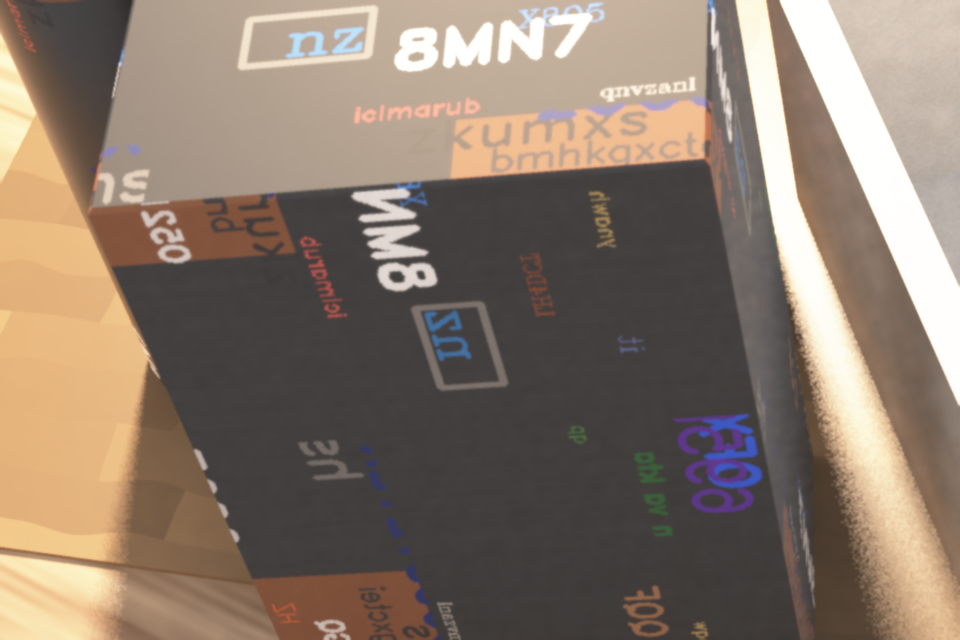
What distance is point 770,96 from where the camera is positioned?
2.069ft

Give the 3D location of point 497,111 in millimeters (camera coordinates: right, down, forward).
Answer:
(3, -32, 422)

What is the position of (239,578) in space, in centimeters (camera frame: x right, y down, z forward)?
(-5.0, 5.3, 57.3)

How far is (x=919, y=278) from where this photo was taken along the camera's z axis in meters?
0.492

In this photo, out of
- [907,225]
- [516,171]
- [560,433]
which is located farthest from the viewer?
[907,225]

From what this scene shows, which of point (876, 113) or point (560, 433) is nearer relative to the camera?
point (560, 433)

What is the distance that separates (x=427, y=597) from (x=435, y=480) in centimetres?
3.6

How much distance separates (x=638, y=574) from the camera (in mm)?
492

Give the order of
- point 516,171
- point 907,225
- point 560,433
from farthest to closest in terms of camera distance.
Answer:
point 907,225 > point 560,433 > point 516,171

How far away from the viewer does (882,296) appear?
0.525 m

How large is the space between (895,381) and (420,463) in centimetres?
11.6

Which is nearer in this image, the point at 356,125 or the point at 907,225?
the point at 356,125

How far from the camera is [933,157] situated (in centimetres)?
59.7

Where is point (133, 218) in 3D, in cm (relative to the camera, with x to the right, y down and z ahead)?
(-5.3, -1.6, 42.6)

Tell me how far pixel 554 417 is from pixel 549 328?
0.076 feet

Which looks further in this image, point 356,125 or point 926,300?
point 926,300

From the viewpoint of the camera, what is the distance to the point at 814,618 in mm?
539

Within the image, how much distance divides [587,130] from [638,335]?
0.040 meters

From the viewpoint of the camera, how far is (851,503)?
21.87 inches

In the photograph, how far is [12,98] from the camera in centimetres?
68.1

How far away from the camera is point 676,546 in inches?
19.07

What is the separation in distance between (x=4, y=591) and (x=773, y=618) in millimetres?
175

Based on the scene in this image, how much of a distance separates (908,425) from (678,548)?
7.8 cm
